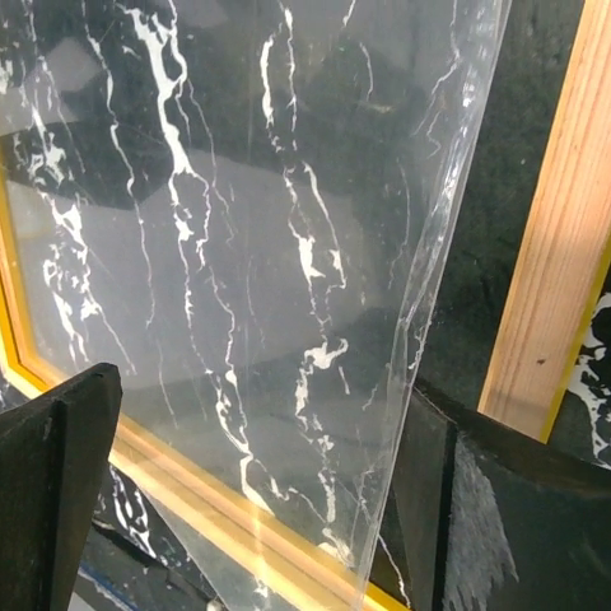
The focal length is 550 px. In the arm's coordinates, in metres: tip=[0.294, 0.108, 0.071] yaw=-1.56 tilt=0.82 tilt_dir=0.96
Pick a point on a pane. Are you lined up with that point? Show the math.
Pane: at (236, 155)
Where the gripper would land if lowered straight down: (362, 307)
Gap right in the image: about -0.056 m
Gap up in the image: about 0.046 m
Image right, in the arm's axes = (cos(yaw), sin(yaw)) = (cos(-1.56), sin(-1.56)) = (0.011, -1.000)
Image up, in the arm's axes = (-sin(yaw), cos(yaw)) = (1.000, 0.011)
Move = gap right * image right + gap up * image up = -0.056 * (0.011, -1.000) + 0.046 * (1.000, 0.011) = (0.045, 0.057) m
Goal = tip + move = (0.294, 0.108) + (0.045, 0.057) = (0.339, 0.165) m
Length of the move = sqrt(0.045^2 + 0.057^2) = 0.073 m
Lined up (within 0.02 m)? 0.073 >= 0.02, so no
